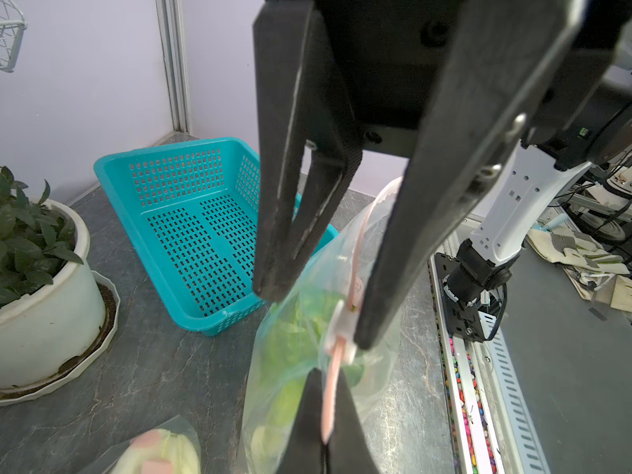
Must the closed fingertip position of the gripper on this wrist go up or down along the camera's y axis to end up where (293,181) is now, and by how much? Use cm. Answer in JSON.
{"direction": "up", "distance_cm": 6.6}

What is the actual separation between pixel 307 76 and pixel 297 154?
0.067 ft

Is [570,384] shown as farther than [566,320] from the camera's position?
No

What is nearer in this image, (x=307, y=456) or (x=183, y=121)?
(x=307, y=456)

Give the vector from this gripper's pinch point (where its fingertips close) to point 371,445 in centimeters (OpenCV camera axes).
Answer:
(7.1, 20.4, 25.1)

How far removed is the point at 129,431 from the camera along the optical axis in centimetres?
30.5

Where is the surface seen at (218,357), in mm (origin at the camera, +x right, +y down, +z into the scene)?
(-136, 158, 376)

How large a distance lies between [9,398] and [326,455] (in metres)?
0.416

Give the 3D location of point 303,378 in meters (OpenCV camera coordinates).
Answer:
(-0.010, 0.111, 0.224)

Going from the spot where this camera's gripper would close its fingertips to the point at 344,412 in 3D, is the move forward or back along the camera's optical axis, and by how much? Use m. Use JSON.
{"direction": "back", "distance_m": 0.023}

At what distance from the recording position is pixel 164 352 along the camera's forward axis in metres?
0.364

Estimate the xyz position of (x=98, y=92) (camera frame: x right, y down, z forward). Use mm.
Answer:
(-419, -260, 514)

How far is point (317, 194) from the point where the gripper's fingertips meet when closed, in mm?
68

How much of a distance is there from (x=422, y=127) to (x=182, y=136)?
81.8cm

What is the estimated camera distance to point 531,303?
1.948 feet

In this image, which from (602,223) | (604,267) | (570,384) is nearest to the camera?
(570,384)

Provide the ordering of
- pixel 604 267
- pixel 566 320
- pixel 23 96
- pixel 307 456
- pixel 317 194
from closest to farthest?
pixel 307 456 → pixel 317 194 → pixel 23 96 → pixel 566 320 → pixel 604 267

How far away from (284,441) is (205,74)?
2.470ft

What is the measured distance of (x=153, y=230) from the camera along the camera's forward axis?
490mm

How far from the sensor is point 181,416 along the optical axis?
0.323 m

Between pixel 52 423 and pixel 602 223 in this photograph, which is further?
pixel 602 223

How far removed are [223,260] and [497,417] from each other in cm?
50.2

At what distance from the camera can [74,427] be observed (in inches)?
11.69

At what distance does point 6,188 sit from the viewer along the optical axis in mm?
248

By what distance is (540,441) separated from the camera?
0.400m

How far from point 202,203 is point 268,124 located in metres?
0.539

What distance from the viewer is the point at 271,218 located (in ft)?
0.287
